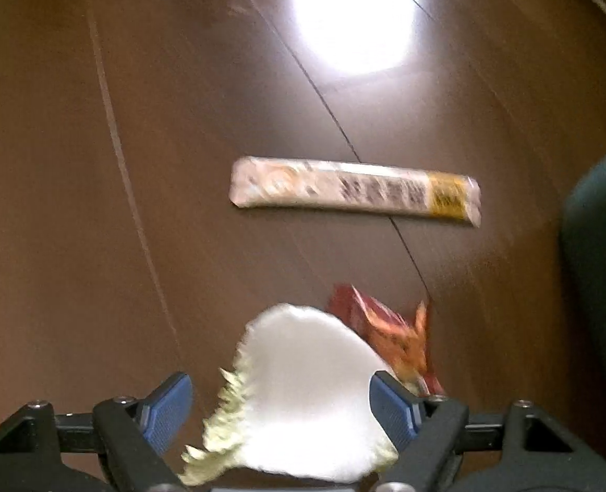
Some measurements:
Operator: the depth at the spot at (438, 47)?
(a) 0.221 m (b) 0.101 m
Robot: (a) 0.221 m
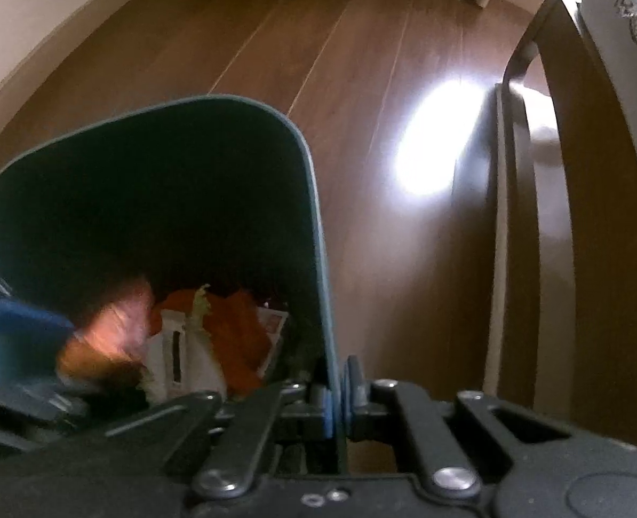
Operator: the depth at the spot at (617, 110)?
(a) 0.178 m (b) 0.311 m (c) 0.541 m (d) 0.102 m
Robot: (b) 0.311 m
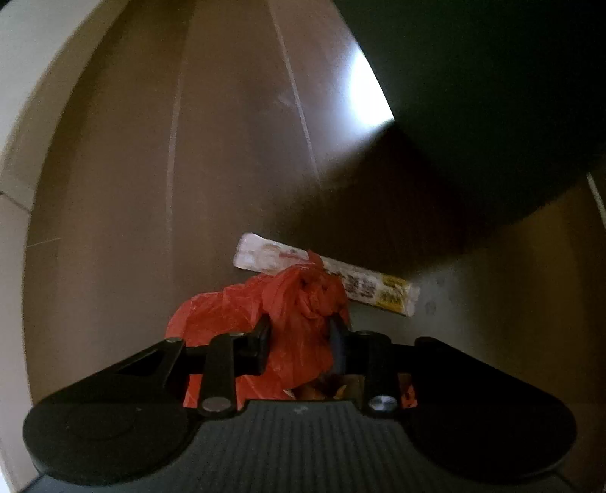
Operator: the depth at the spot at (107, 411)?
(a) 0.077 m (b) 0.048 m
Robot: (b) 0.048 m
